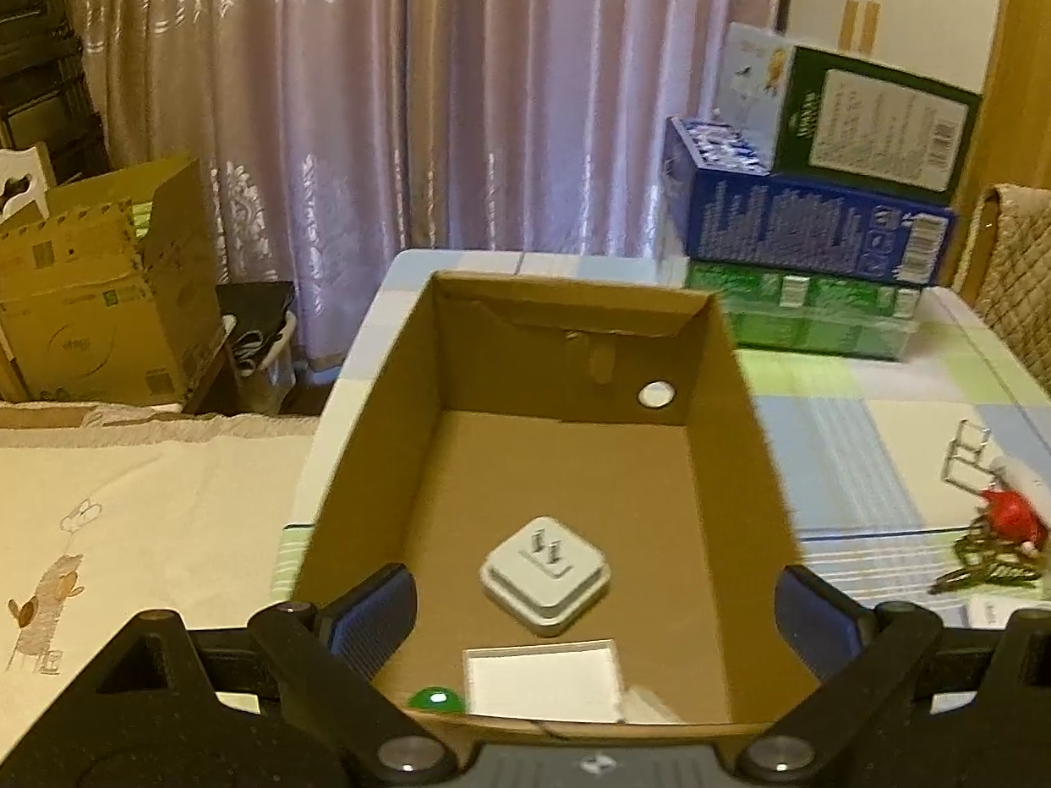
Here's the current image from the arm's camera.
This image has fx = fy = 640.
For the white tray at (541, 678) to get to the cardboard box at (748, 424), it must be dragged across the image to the right.
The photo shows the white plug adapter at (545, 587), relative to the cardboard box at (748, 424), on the left.
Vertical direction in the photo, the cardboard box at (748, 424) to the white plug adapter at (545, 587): down.
